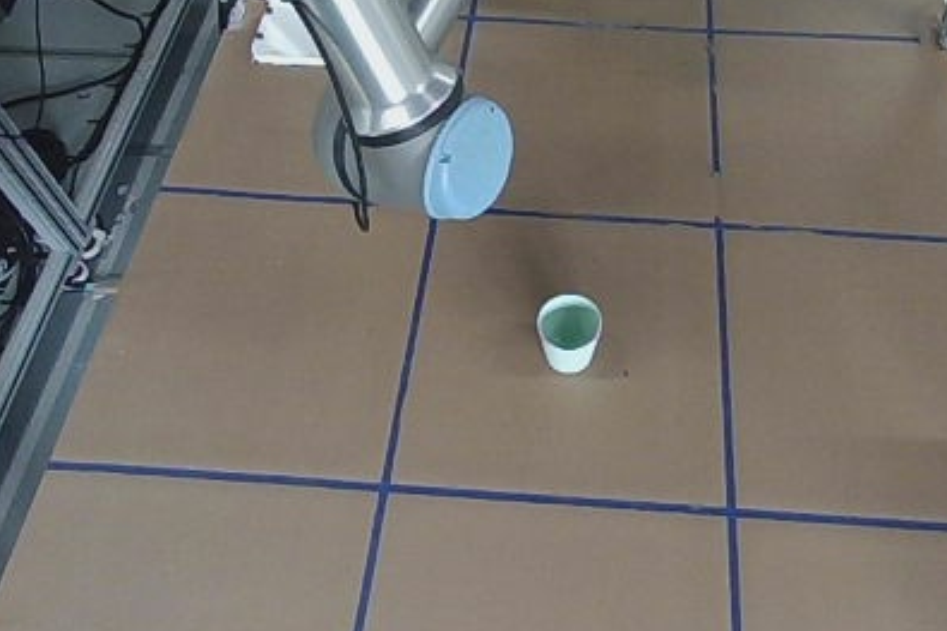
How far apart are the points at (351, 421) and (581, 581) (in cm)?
33.4
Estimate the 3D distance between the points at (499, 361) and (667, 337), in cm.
21.6
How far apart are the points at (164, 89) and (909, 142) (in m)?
2.050
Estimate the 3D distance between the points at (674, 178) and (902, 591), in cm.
60.7
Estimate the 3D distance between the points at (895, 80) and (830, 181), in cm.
24.7
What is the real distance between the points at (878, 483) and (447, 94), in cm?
67.0
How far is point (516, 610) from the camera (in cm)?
94.7
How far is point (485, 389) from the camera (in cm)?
109.2
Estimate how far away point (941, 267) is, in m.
1.196
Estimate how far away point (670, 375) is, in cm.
110.4
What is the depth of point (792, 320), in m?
1.149
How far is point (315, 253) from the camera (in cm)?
120.6
